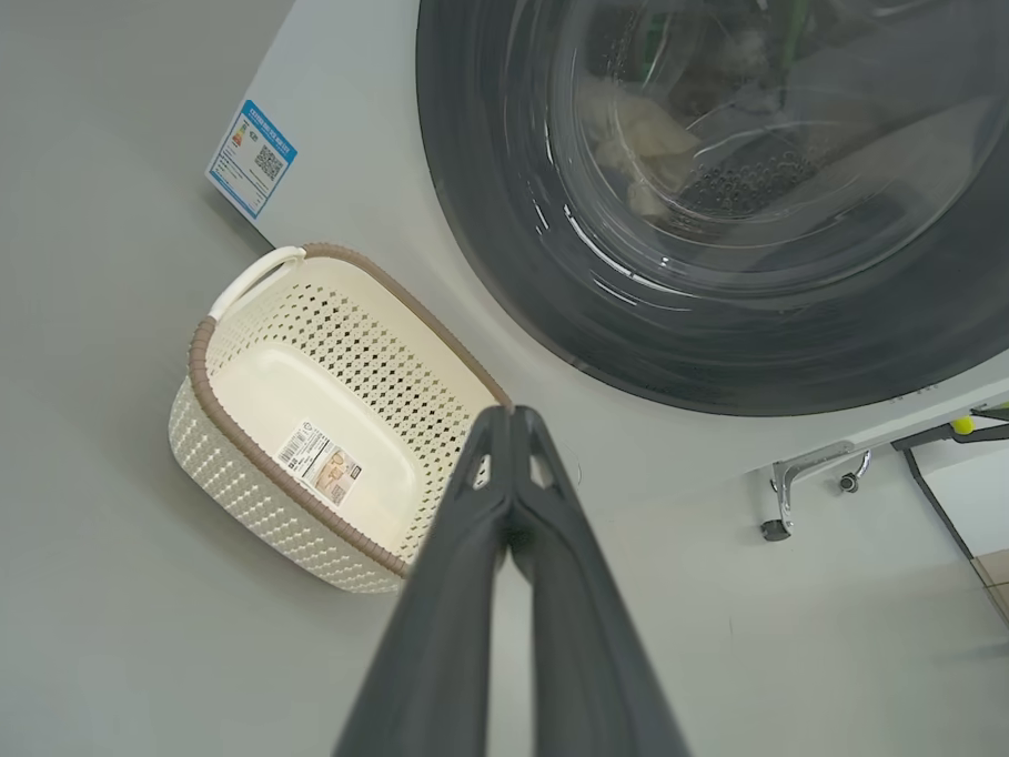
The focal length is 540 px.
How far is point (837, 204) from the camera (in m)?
0.396
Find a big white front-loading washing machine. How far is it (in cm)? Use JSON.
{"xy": [786, 200], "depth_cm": 41.0}
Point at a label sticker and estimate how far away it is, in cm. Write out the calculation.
Pixel: (253, 161)
Endpoints: (223, 142), (281, 178)
Span in pixels = sqrt((281 - 223)^2 + (178 - 142)^2) = 68 px
Real span: about 7.0 cm
Depth = focal length * real span / span in pixels = 540 * 7.0 / 68 = 55.6 cm
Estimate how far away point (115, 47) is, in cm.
60.1
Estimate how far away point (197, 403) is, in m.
0.356
